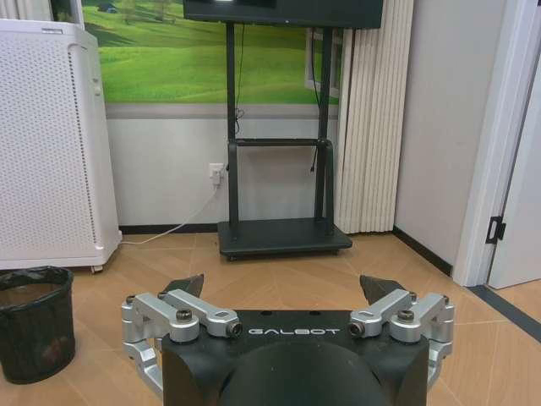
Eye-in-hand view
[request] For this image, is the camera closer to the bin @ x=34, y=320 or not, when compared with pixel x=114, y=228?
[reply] yes
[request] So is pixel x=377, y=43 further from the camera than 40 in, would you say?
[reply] yes
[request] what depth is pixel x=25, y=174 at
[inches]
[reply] Pixel x=25, y=174 is at a depth of 53.5 in.
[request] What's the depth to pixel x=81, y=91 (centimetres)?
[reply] Pixel x=81, y=91 lies at roughly 130.9 cm from the camera.
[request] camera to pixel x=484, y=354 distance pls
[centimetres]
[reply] The distance from the camera to pixel x=484, y=354 is 108.7 cm.
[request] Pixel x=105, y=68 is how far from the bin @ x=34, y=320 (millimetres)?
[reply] The distance of the bin @ x=34, y=320 from pixel x=105, y=68 is about 1375 mm.
